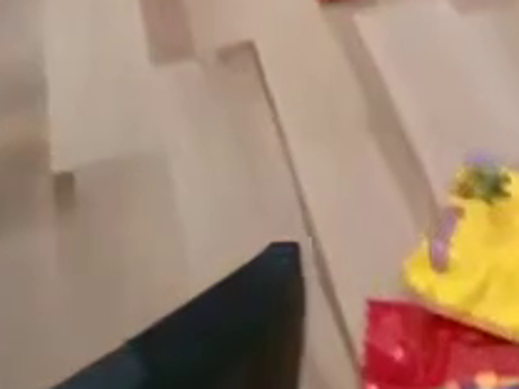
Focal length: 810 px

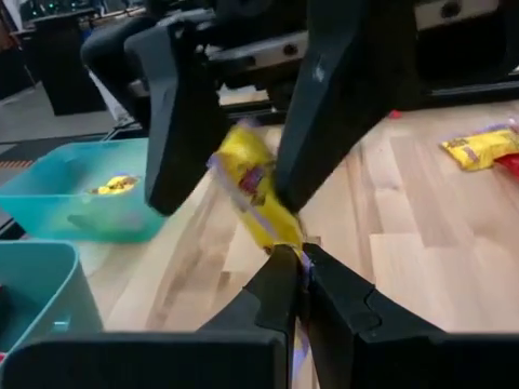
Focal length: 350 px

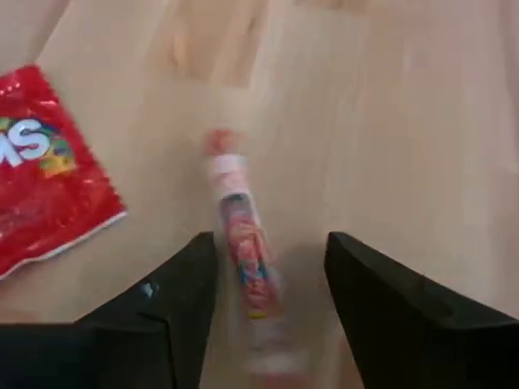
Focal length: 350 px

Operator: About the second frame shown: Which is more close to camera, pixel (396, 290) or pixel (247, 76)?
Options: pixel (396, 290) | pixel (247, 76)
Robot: pixel (247, 76)
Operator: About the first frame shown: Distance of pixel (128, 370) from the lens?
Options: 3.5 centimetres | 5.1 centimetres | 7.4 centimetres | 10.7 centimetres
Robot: 7.4 centimetres
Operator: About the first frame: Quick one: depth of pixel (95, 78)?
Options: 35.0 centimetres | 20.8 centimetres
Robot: 35.0 centimetres
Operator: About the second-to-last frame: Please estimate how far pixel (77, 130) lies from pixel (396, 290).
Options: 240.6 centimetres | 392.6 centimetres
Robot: 392.6 centimetres
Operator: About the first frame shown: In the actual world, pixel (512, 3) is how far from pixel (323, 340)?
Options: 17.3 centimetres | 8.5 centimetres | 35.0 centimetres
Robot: 17.3 centimetres
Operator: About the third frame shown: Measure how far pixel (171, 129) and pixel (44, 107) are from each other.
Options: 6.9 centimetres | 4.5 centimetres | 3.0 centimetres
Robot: 4.5 centimetres
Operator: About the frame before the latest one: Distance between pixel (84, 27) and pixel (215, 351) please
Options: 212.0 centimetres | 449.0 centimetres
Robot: 449.0 centimetres
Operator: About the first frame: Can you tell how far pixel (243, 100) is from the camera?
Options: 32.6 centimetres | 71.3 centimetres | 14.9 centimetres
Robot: 32.6 centimetres
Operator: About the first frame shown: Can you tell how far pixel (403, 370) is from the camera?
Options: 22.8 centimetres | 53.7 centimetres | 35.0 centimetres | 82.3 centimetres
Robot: 22.8 centimetres
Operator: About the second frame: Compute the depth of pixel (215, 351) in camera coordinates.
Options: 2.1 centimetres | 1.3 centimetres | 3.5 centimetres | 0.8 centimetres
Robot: 3.5 centimetres
